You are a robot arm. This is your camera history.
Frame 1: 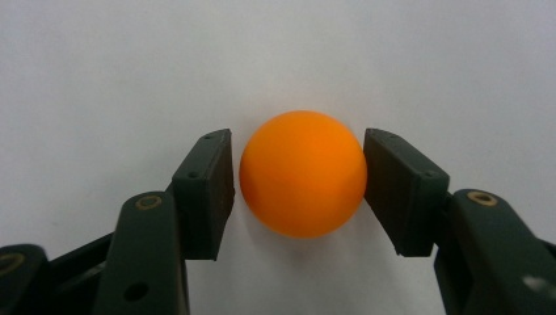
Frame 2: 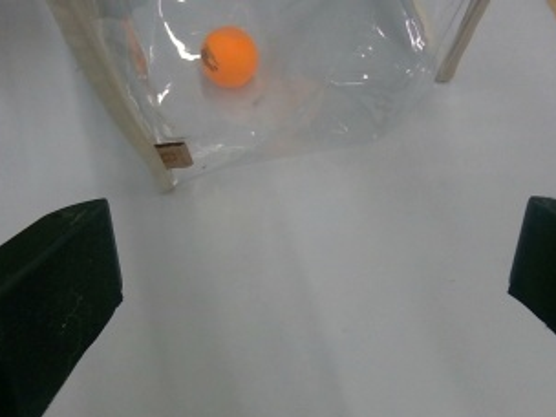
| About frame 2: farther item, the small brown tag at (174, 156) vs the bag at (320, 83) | bag |
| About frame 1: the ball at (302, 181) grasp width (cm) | 4 |
